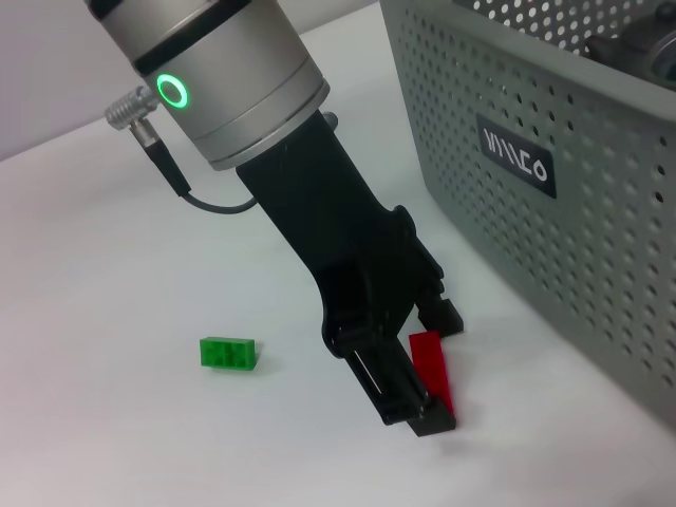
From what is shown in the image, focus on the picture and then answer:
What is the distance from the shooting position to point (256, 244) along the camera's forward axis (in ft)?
1.500

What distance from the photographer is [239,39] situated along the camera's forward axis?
0.697ft

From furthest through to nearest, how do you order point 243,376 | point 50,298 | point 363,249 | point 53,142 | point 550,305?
point 53,142, point 50,298, point 243,376, point 550,305, point 363,249

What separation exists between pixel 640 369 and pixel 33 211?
1.731 ft

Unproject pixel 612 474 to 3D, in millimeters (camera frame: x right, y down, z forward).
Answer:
(110, 90, 266)

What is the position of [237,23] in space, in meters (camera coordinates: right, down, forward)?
(-0.035, -0.076, 0.211)

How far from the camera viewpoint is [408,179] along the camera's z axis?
0.465 metres

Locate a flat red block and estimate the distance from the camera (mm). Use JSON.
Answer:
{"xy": [431, 364], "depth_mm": 321}

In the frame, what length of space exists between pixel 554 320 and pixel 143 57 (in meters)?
0.222

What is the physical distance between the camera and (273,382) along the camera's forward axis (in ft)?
1.163

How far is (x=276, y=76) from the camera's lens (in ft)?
0.722

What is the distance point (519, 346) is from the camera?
32.7 centimetres

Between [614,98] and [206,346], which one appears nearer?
[614,98]

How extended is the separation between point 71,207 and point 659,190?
0.509 metres

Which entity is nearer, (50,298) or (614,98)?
(614,98)

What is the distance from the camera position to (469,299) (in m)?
0.361

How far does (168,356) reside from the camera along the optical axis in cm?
39.4

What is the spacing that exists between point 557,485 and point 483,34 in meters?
0.185
